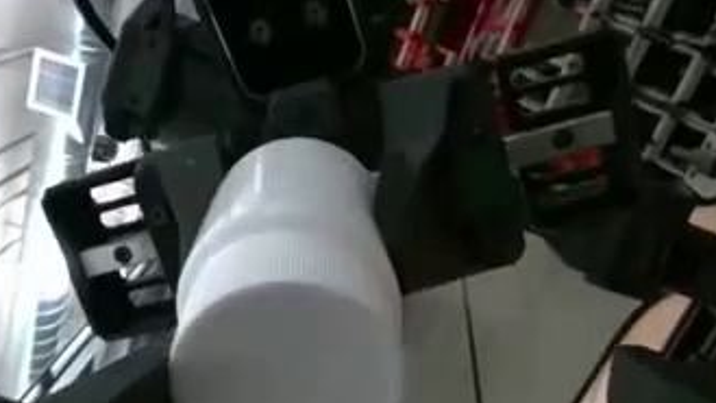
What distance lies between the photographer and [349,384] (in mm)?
99

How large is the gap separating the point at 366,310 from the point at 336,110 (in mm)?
129

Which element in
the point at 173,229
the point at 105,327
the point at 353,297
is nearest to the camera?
the point at 353,297

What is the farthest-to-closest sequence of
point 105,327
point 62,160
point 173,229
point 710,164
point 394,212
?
point 62,160 → point 710,164 → point 105,327 → point 173,229 → point 394,212

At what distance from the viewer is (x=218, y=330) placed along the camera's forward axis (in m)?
0.098

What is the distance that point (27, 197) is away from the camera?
403.4 cm

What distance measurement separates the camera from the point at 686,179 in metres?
0.671

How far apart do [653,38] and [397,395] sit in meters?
2.055

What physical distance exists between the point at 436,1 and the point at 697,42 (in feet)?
2.294

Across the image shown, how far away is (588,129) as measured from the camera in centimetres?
20.9

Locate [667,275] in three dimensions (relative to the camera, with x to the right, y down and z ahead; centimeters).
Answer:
(23.8, 5.8, 55.2)

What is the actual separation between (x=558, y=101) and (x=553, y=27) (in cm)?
190.3

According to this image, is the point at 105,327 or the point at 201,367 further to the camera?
the point at 105,327

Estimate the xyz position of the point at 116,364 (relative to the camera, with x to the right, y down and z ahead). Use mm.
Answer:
(-33, 22, 92)

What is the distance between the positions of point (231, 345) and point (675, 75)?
2.101 metres

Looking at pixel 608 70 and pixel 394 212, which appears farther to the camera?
pixel 608 70

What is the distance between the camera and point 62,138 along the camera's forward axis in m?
3.945

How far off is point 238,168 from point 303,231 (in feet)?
0.161

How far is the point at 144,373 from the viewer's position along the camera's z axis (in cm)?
9.1

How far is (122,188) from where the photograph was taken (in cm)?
22.0

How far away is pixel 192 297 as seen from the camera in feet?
0.344

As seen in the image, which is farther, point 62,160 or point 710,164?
point 62,160

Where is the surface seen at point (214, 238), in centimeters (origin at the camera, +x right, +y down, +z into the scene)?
(-2.4, 0.6, 11.6)
